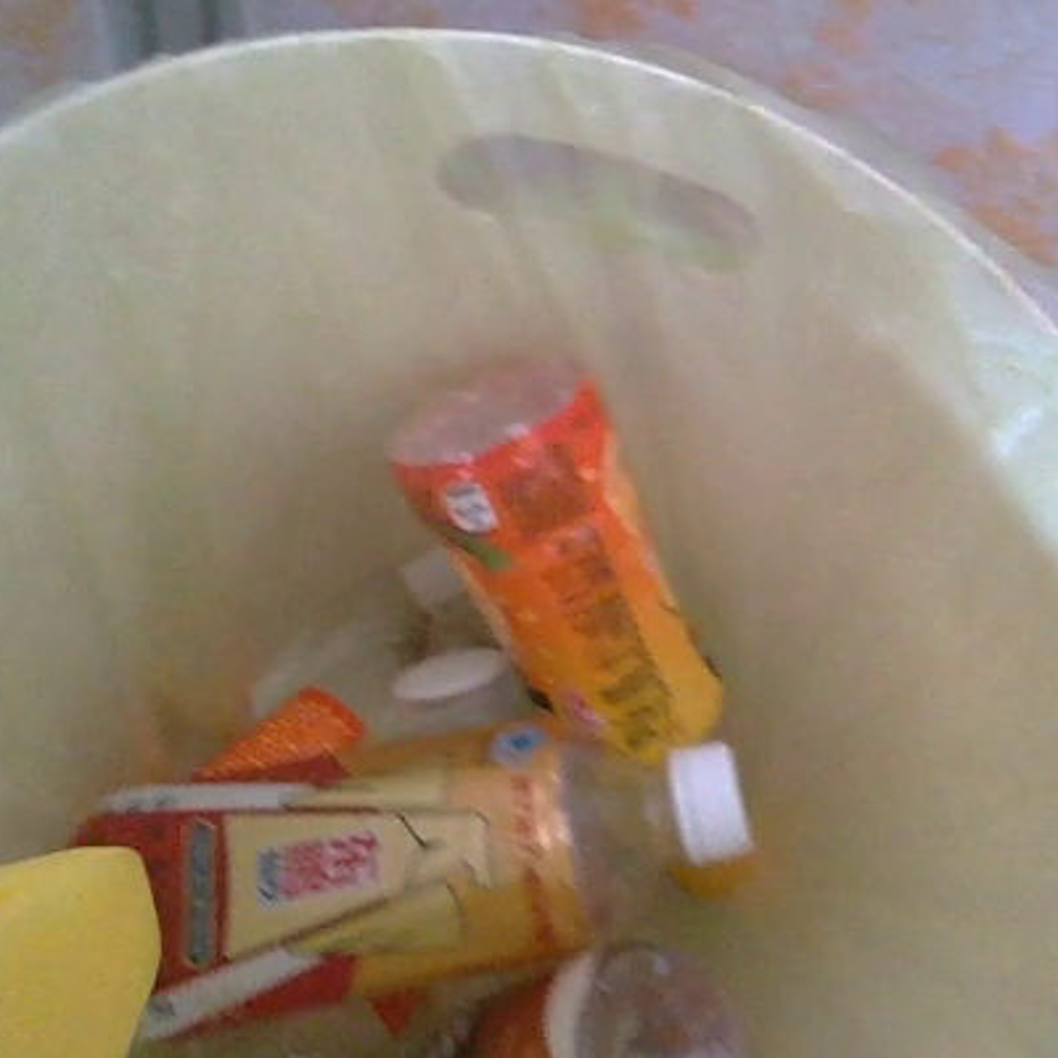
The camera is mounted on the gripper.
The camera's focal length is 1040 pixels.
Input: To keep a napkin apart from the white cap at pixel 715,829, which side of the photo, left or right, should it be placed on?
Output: left
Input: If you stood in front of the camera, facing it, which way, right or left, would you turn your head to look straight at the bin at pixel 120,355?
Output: right
